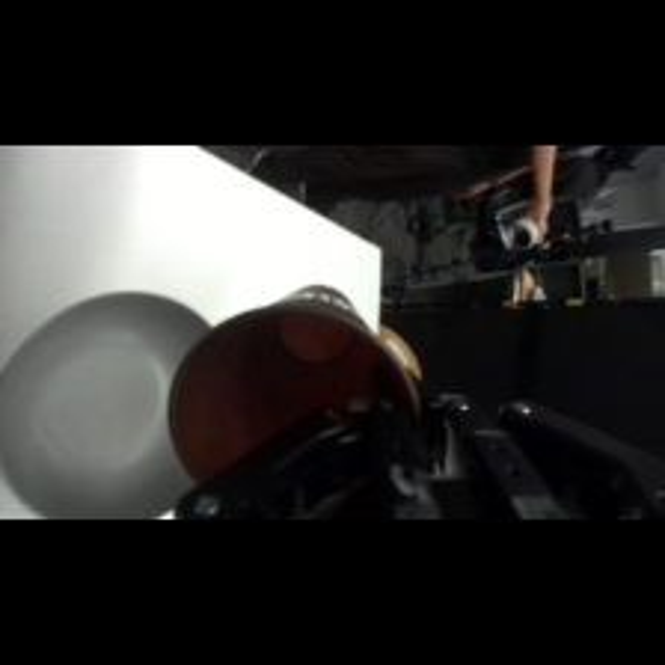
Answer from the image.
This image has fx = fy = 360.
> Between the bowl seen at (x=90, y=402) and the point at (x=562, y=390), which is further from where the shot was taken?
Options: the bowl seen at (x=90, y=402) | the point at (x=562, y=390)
the point at (x=562, y=390)
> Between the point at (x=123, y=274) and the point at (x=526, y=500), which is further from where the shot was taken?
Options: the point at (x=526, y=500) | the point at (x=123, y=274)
the point at (x=123, y=274)
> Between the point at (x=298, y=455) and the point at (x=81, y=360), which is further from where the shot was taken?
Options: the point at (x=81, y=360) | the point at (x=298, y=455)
the point at (x=81, y=360)
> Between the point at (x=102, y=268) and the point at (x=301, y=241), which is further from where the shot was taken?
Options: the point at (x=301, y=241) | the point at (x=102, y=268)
the point at (x=301, y=241)
